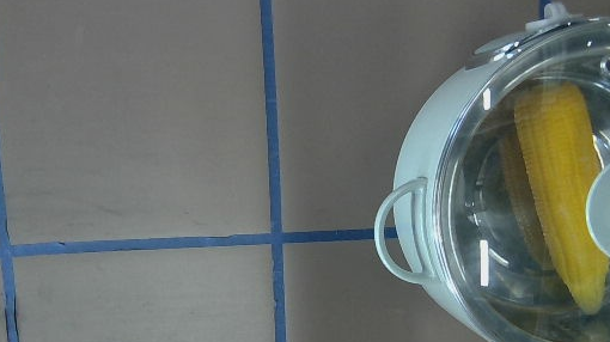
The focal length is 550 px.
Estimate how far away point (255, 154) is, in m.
0.487
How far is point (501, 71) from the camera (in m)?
0.358
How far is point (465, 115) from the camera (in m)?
0.357
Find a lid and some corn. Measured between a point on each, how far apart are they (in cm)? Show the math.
Lid: at (555, 221), depth ≈ 41.7 cm
Corn: at (553, 122), depth ≈ 39.7 cm
Gap across the image ≈ 7.2 cm
Depth gap = 41.7 - 39.7 = 2.0 cm
Straight-line distance = √(gap across the image² + depth gap²) = √(7.2² + 2.0²) = 7.5 cm
